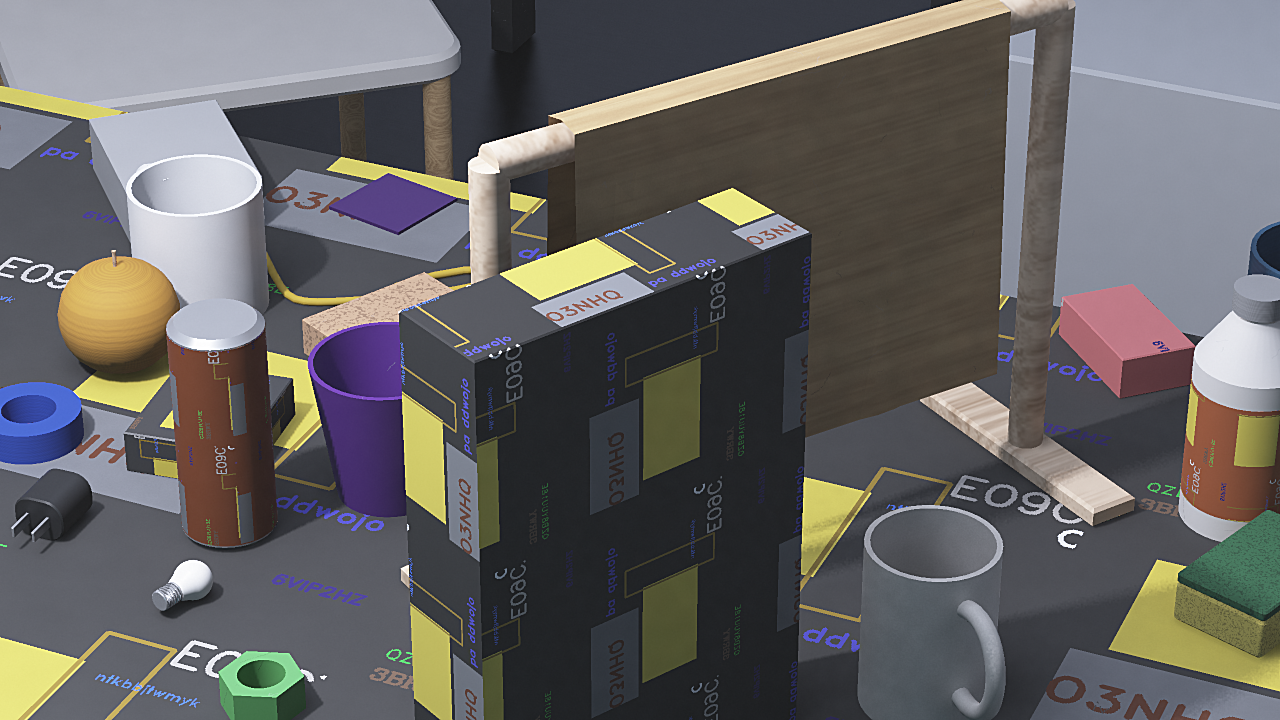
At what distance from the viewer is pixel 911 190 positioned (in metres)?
1.743

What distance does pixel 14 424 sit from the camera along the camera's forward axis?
190.1 cm

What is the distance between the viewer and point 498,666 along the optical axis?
4.996 ft

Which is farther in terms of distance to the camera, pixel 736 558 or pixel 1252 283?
pixel 1252 283

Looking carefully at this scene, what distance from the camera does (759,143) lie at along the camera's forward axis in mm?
1672

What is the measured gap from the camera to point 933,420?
76.53 inches

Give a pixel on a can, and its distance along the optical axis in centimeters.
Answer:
(222, 423), 177.8 centimeters

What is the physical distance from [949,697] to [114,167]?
746mm

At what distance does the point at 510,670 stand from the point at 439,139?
5.895ft

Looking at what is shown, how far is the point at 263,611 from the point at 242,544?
2.35 inches

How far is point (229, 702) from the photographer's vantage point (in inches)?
66.27

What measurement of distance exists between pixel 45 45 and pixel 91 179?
108.4cm

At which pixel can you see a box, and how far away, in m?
(1126, 340), 1.970 m

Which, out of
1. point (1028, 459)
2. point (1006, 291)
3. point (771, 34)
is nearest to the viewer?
point (1028, 459)

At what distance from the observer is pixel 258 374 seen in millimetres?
1778

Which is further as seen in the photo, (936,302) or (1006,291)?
(1006,291)

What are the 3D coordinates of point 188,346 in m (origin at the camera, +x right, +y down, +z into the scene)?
(-0.240, -0.007, 1.757)

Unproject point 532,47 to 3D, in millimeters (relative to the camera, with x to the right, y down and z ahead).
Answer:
(-141, -410, 4331)

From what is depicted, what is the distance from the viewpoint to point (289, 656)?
67.02 inches
